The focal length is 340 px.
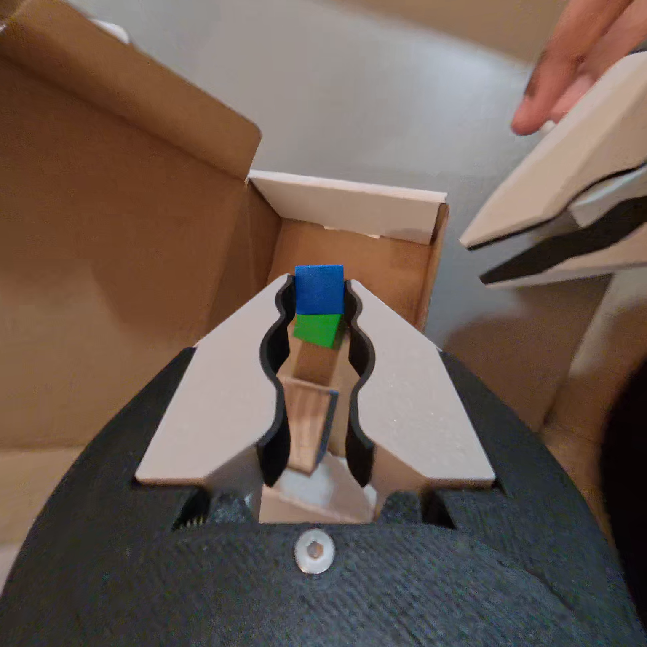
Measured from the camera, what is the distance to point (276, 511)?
0.705 ft

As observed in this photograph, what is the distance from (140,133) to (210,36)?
0.590 ft

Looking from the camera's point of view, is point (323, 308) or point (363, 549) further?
point (323, 308)

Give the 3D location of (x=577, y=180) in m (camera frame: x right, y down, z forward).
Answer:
(0.075, -0.042, 0.100)

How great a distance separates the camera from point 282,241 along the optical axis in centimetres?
23.0

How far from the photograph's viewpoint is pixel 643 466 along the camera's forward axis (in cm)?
21.6

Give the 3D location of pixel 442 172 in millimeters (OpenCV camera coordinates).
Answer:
(74, -96, 213)

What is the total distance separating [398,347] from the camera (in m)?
0.098

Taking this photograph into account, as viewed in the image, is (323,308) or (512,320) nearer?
(323,308)

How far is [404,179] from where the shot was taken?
0.217 m

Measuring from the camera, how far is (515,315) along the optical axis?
7.71 inches

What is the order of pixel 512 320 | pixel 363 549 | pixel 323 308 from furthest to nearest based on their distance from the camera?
pixel 512 320 → pixel 323 308 → pixel 363 549

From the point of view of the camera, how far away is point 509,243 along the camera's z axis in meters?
0.201

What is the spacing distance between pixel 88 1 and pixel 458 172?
35.6 cm

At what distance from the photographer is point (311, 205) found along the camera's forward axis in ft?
0.641

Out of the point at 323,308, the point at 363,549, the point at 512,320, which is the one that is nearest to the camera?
the point at 363,549

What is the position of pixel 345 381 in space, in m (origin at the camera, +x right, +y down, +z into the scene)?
(0.013, 0.036, 0.213)

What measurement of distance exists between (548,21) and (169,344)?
292mm

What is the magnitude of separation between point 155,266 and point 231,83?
18.1 cm

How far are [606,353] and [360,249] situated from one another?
20.0cm

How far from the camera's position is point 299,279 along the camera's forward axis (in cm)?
14.0

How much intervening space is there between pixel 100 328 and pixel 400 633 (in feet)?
0.506
